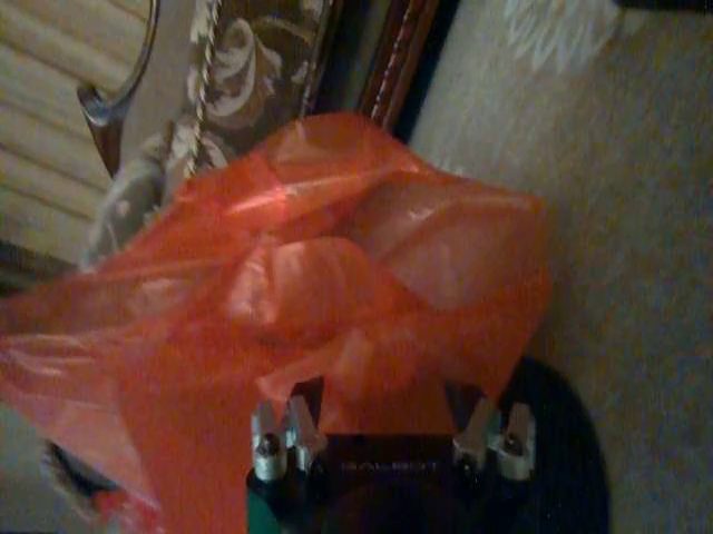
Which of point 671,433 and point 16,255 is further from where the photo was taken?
point 16,255

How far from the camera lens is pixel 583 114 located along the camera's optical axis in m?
0.463

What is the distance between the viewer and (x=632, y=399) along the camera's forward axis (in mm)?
356

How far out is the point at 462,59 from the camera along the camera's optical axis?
722mm

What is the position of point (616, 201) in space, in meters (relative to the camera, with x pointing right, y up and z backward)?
(0.290, 0.062, -0.406)

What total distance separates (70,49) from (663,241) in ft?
7.864

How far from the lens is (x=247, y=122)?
62.3 centimetres

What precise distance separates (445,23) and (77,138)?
2.045 m

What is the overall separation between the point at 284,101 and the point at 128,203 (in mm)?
481

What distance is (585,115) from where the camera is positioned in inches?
18.09

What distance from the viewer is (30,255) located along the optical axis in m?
2.015

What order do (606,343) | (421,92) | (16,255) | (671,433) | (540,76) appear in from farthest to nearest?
(16,255)
(421,92)
(540,76)
(606,343)
(671,433)

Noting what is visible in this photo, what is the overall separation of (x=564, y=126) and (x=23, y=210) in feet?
8.375

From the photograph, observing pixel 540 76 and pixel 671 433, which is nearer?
pixel 671 433

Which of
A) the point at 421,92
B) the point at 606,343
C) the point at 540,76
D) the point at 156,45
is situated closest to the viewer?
the point at 606,343

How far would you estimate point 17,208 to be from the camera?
1.926 metres

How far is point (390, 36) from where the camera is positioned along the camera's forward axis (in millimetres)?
705

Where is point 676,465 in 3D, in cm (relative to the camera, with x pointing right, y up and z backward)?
(28.0, -12.7, -31.8)

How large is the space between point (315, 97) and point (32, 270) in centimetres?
226.4

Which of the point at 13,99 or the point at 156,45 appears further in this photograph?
the point at 13,99

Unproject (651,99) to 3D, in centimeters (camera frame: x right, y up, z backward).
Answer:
(31.9, 14.4, -39.3)

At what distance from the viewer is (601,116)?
441 mm
